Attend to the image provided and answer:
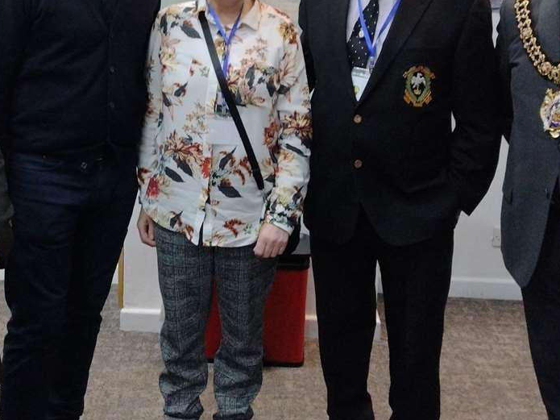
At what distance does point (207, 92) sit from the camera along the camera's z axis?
1.83 meters

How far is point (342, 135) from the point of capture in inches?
75.8

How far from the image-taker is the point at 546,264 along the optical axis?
6.34ft

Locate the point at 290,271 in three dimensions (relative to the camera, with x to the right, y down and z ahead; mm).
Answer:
(34, 230, 2886)

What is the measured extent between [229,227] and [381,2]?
0.70 m

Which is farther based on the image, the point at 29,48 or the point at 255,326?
the point at 255,326

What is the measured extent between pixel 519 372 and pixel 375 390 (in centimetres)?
60

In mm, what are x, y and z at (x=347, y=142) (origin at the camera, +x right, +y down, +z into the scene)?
(171, -177, 1922)

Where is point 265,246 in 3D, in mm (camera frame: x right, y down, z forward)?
(-41, 92, 1940)

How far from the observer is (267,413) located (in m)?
2.63

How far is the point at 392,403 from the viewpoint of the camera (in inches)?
87.6

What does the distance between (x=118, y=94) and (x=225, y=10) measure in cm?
35

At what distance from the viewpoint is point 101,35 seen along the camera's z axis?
175cm

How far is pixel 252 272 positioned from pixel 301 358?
3.38 feet

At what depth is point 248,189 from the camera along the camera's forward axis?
6.34 ft

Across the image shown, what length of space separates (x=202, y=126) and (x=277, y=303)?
122 centimetres

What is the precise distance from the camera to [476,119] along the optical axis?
1.93 m

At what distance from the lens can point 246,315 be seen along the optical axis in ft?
6.84

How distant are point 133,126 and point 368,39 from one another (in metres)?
0.65

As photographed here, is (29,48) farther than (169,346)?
No
